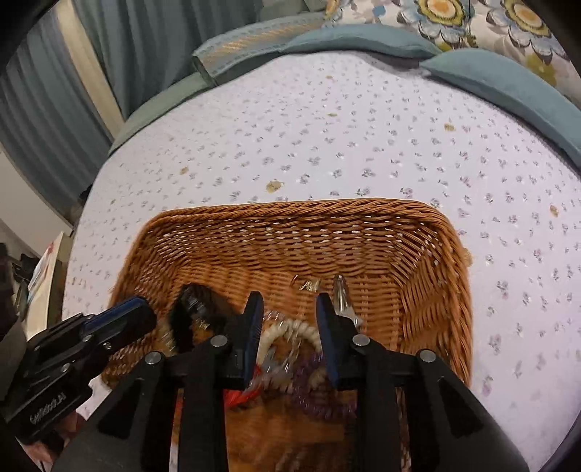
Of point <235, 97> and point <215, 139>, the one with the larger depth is point <235, 97>.
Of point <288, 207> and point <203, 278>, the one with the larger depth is point <203, 278>.
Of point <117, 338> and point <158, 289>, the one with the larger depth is point <158, 289>.
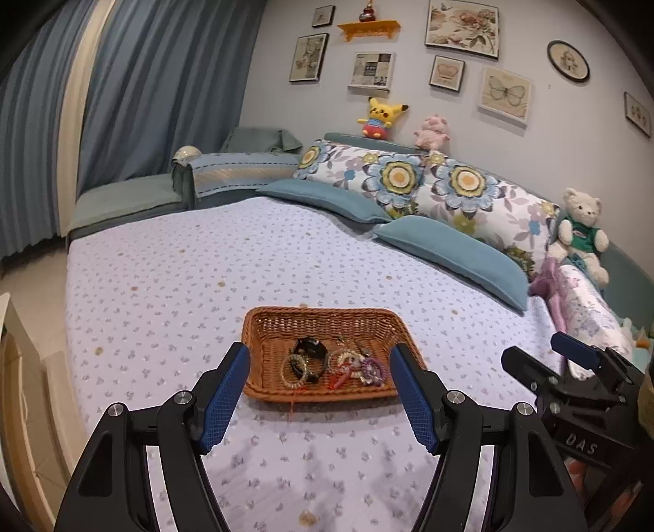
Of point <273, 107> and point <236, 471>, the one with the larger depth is point <273, 107>.
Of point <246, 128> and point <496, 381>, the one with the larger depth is point <246, 128>.
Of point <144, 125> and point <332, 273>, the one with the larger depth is point <144, 125>.
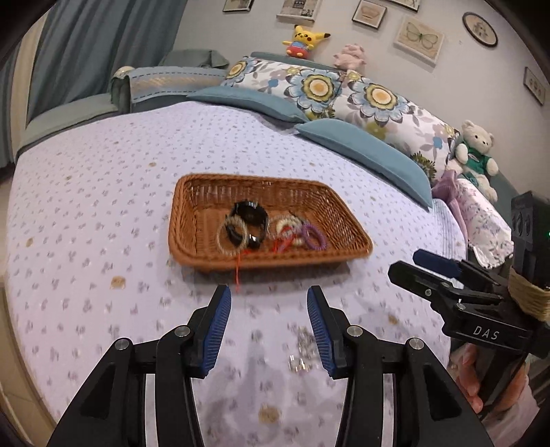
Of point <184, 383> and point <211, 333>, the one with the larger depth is point <211, 333>.
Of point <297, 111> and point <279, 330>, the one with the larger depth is point <297, 111>.
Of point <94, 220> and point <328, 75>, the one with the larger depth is point <328, 75>.
